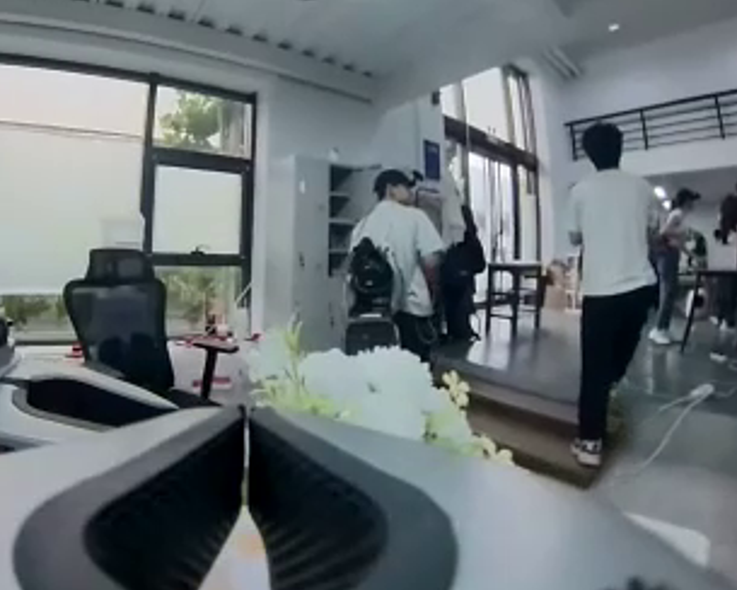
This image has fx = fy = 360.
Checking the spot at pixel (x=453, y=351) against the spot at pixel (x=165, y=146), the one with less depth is the spot at pixel (x=165, y=146).
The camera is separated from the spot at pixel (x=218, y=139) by 270 cm.
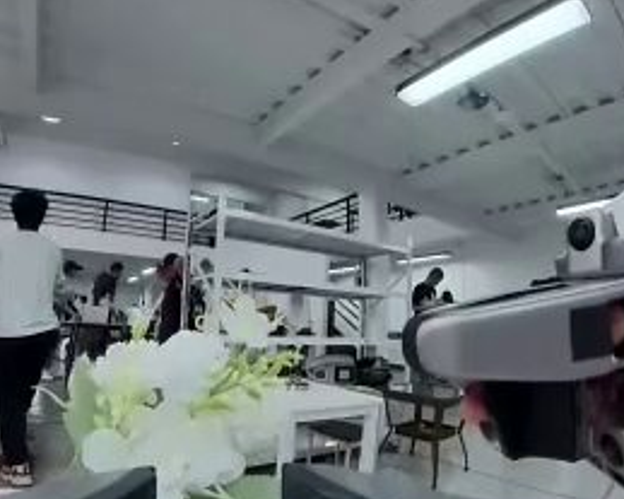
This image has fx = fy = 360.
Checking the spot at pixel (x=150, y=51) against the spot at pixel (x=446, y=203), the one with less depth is the spot at pixel (x=150, y=51).
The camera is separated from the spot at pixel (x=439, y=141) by 360 cm.
